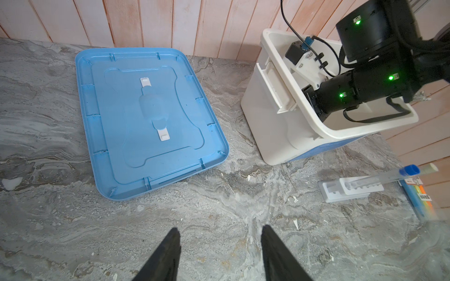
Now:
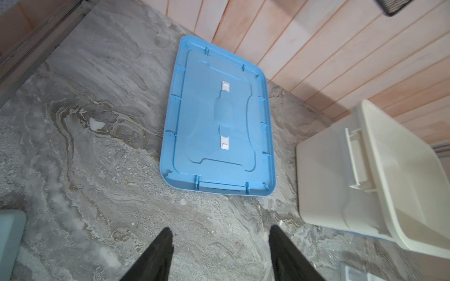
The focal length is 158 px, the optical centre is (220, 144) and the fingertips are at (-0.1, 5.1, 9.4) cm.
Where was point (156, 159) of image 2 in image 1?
[95, 183]
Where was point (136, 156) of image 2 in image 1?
[71, 191]
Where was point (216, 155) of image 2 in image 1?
[159, 149]
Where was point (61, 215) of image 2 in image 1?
out of view
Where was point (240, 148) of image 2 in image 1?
[182, 131]
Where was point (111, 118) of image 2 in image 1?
[27, 169]
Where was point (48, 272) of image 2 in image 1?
out of view
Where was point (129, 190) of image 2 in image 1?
[76, 226]
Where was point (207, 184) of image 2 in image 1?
[158, 180]
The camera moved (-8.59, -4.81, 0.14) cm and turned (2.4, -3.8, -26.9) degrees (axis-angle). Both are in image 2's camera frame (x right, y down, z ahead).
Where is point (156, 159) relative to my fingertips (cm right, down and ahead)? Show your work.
Match in image 1: (95, 183)
Lens distortion: small
Without the rotation = (95, 183) rotated by (-2.4, 3.8, 26.9) degrees = (105, 132)
Shift in x = 105 − 156 = -51 px
Pixels from centre = 105 − 220 = -115 px
Depth = (focal length × move right − pixels from centre × move ahead) / shift = (158 × (-8.59) − (-115) × 0.14) / (-51) = (-1357.22 − (-16.1)) / (-51) = -1341.12 / (-51) = 26.3 cm
Right of the camera ≈ -10.7 cm
Down from the camera ≈ 2.2 cm
From the fingertips = (right, down, depth) − fingertips = (-10.7, 2.2, 26.3) − (-0.1, 5.1, 9.4) = (-10.6, -2.9, 16.9) cm
Would the fingertips close on that exact spot? no
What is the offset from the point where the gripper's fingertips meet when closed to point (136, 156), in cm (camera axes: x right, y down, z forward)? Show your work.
Match in image 1: (71, 191)
Lens distortion: small
Without the rotation = (71, 191) rotated by (-2.4, 3.8, 26.9) degrees = (83, 128)
Shift in x = 83 − 136 = -53 px
Pixels from centre = 83 − 220 = -137 px
Depth = (focal length × move right − pixels from centre × move ahead) / shift = (158 × (-8.59) − (-137) × 0.14) / (-53) = (-1357.22 − (-19.18)) / (-53) = -1338.04 / (-53) = 25.2 cm
Right of the camera ≈ -13.4 cm
Down from the camera ≈ 1.7 cm
From the fingertips = (right, down, depth) − fingertips = (-13.4, 1.7, 25.2) − (-0.1, 5.1, 9.4) = (-13.3, -3.4, 15.8) cm
Would the fingertips close on that exact spot? no
